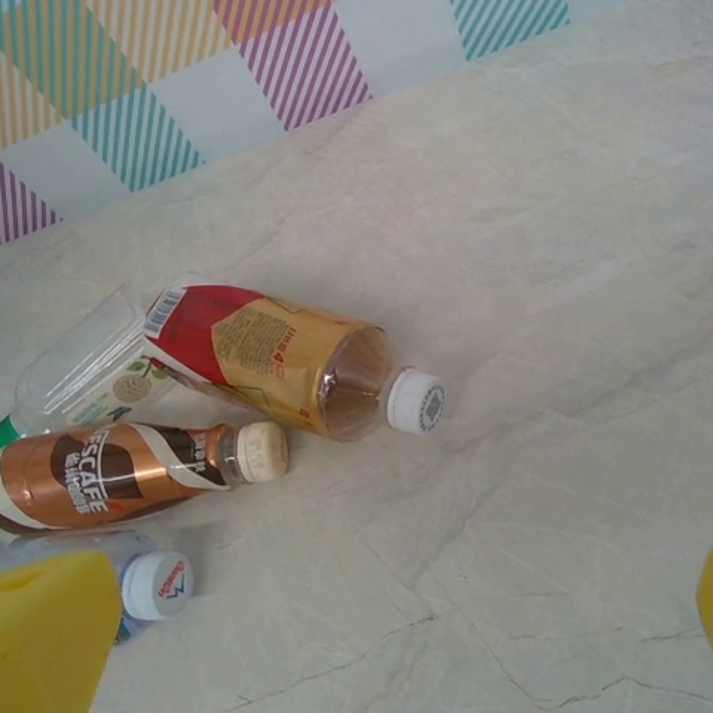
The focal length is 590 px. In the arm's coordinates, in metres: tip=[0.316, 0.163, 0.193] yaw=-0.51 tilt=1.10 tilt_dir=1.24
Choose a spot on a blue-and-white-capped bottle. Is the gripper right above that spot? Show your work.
Blue-and-white-capped bottle: at (155, 583)
Spot straight below the gripper: (558, 690)
Error right in the picture ≈ -0.175 m
Error up in the picture ≈ 0.048 m
Picture right, in the arm's axes = (cos(yaw), sin(yaw)) = (cos(-0.51), sin(-0.51)) = (0.873, -0.488)
Picture up, in the arm's axes = (-sin(yaw), cos(yaw)) = (0.488, 0.873)
Move = error right × picture right + error up × picture up = -0.175 × (0.873, -0.488) + 0.048 × (0.488, 0.873) = (-0.129, 0.127) m
New position = tip + move = (0.316, 0.163) + (-0.129, 0.127) = (0.187, 0.290) m
Distance to move = √((-0.129)² + 0.127²) = 0.181 m
Lined up (within 0.02 m)? 0.181 ≥ 0.02, so no
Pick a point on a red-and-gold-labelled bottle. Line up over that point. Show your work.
Red-and-gold-labelled bottle: at (263, 357)
Spot straight below the gripper: (558, 690)
Error right in the picture ≈ -0.114 m
Error up in the picture ≈ 0.146 m
Picture right, in the arm's axes = (cos(yaw), sin(yaw)) = (cos(-0.51), sin(-0.51)) = (0.873, -0.488)
Picture up, in the arm's axes = (-sin(yaw), cos(yaw)) = (0.488, 0.873)
Move = error right × picture right + error up × picture up = -0.114 × (0.873, -0.488) + 0.146 × (0.488, 0.873) = (-0.028, 0.183) m
New position = tip + move = (0.316, 0.163) + (-0.028, 0.183) = (0.288, 0.346) m
Distance to move = √((-0.028)² + 0.183²) = 0.185 m
Lined up before moving (within 0.02 m)? 0.185 ≥ 0.02, so no
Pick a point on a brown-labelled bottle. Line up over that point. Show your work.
Brown-labelled bottle: at (106, 473)
Spot straight below the gripper: (558, 690)
Error right in the picture ≈ -0.210 m
Error up in the picture ≈ 0.104 m
Picture right, in the arm's axes = (cos(yaw), sin(yaw)) = (cos(-0.51), sin(-0.51)) = (0.873, -0.488)
Picture up, in the arm's axes = (-sin(yaw), cos(yaw)) = (0.488, 0.873)
Move = error right × picture right + error up × picture up = -0.210 × (0.873, -0.488) + 0.104 × (0.488, 0.873) = (-0.133, 0.193) m
New position = tip + move = (0.316, 0.163) + (-0.133, 0.193) = (0.183, 0.356) m
Distance to move = √((-0.133)² + 0.193²) = 0.234 m
Lined up before moving (within 0.02 m)? 0.234 ≥ 0.02, so no
